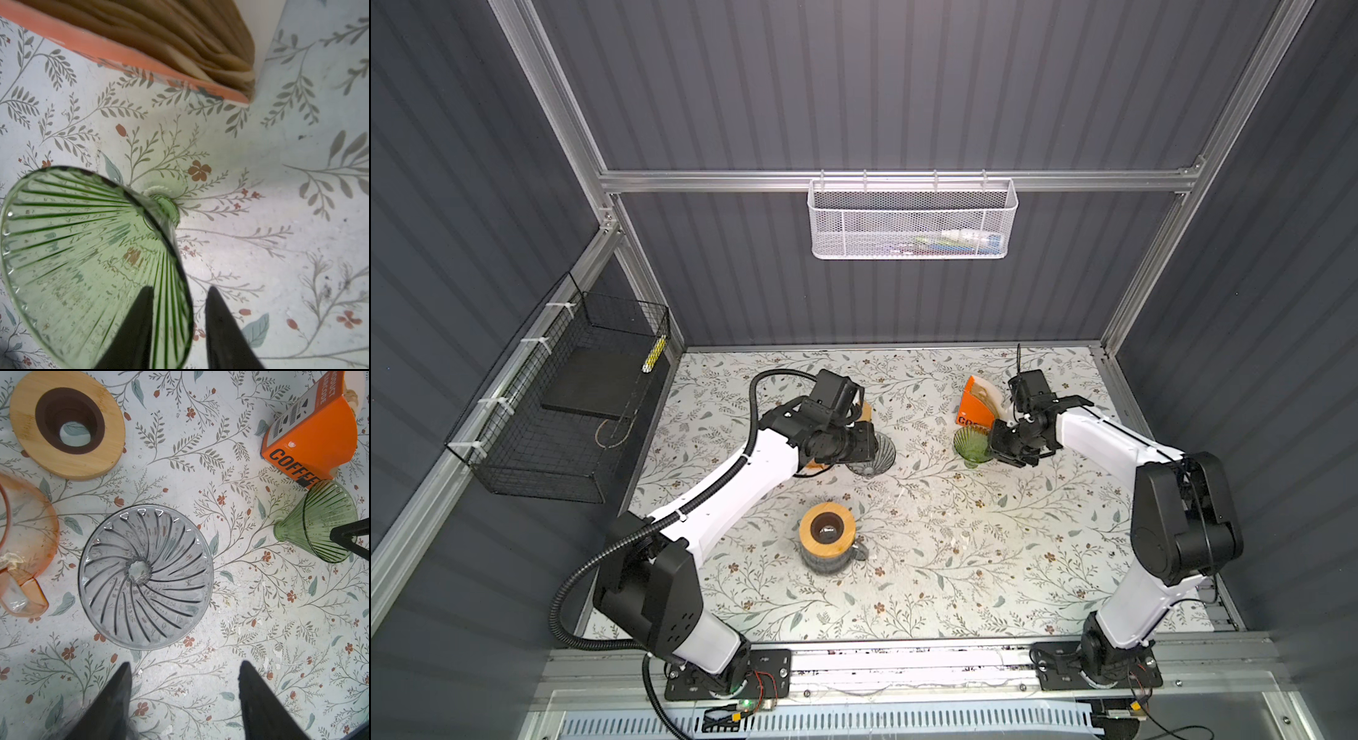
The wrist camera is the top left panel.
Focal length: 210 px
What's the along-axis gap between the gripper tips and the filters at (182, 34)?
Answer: 0.7 in
